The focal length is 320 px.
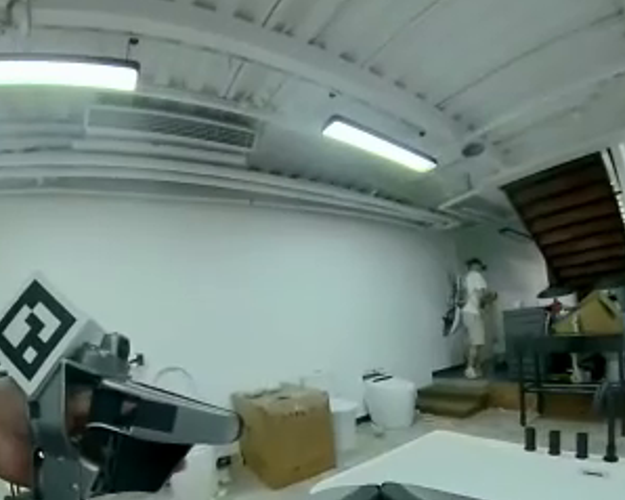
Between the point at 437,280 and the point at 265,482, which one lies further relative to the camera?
the point at 437,280

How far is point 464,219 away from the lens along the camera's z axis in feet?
14.96

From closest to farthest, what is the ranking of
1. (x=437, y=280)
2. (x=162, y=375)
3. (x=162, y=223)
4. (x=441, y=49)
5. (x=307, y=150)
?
1. (x=441, y=49)
2. (x=162, y=375)
3. (x=162, y=223)
4. (x=307, y=150)
5. (x=437, y=280)

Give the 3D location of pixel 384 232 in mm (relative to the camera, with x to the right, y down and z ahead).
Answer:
(966, -261, 4270)

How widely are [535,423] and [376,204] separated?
117.87 inches

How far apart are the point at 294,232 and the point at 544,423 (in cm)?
329.8

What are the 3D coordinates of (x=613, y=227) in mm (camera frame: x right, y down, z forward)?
(3842, -524, 3070)

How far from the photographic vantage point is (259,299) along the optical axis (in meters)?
3.17

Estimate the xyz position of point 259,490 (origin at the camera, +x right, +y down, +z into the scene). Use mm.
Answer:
(-480, 1743, 1947)

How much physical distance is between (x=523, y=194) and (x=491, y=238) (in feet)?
4.57

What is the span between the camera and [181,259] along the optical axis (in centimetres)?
291.7

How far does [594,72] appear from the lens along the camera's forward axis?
6.226 feet

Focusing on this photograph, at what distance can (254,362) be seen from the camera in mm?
2955

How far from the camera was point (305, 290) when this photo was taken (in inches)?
135.47

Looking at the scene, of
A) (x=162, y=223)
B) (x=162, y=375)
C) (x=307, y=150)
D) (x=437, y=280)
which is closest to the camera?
(x=162, y=375)

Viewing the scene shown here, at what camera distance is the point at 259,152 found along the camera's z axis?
3283 millimetres

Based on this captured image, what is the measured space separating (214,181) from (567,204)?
418.5 centimetres

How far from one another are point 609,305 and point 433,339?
2.45 meters

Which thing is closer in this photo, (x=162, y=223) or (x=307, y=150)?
(x=162, y=223)

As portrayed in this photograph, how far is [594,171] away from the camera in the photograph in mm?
2994

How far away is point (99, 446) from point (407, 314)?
421.9 cm

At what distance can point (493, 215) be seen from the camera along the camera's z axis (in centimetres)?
457.1

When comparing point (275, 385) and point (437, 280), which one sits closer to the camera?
point (275, 385)
